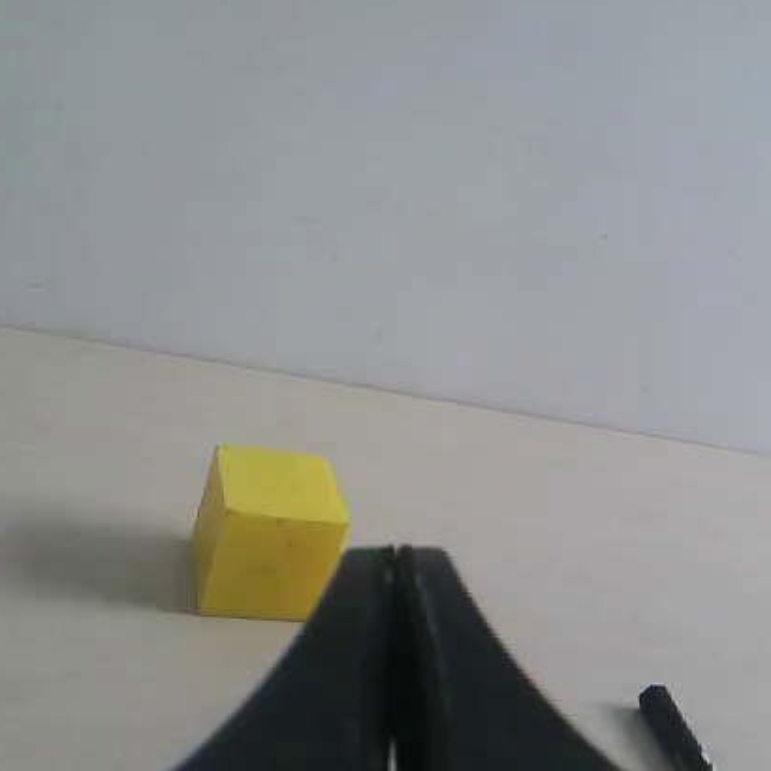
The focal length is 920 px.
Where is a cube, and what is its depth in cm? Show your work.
Pixel: (269, 531)
Endpoints: (265, 618), (277, 453)
Span in pixels = √((277 − 265)² + (618 − 453)²) = 165 px
True span ≈ 8.3 cm
Depth = focal length × true span ÷ span in pixels = 920 × 8.3 ÷ 165 = 46.3 cm
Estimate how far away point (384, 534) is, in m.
0.54
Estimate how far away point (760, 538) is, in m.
0.67
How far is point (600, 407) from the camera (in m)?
0.78
